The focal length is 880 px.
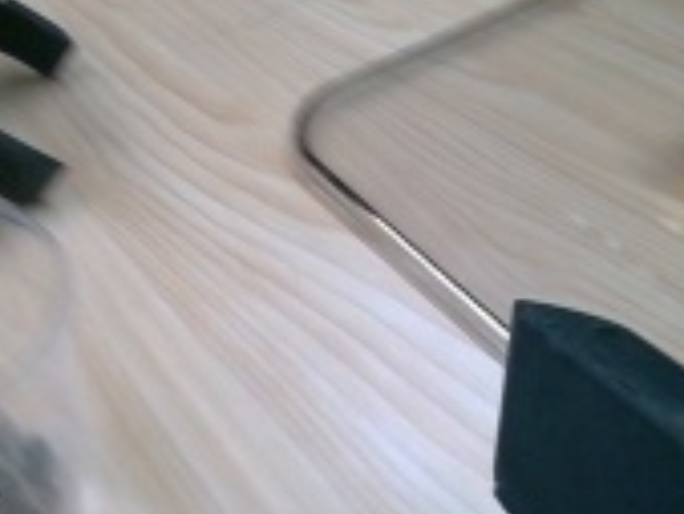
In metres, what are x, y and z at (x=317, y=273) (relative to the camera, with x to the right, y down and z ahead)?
(-0.010, 0.006, 0.317)

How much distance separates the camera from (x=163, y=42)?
431 mm

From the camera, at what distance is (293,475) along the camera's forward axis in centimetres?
25.7

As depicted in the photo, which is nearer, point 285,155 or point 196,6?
point 285,155

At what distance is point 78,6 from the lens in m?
0.46

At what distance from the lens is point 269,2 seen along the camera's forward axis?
0.45 metres

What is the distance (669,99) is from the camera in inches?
15.18

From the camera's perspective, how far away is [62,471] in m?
0.23

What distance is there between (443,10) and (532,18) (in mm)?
40

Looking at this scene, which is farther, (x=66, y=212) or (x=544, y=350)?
(x=66, y=212)

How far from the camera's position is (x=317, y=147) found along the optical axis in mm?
366

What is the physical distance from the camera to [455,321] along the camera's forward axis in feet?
0.99

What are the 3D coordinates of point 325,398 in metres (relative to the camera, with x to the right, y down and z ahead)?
(-0.006, 0.044, 0.277)

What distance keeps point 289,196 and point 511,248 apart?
0.08 meters

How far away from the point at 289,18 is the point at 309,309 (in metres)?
0.19

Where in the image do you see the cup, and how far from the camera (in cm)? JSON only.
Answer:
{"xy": [26, 475], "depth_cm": 21.0}

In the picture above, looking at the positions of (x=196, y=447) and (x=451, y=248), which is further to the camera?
(x=451, y=248)

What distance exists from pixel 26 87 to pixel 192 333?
0.603ft
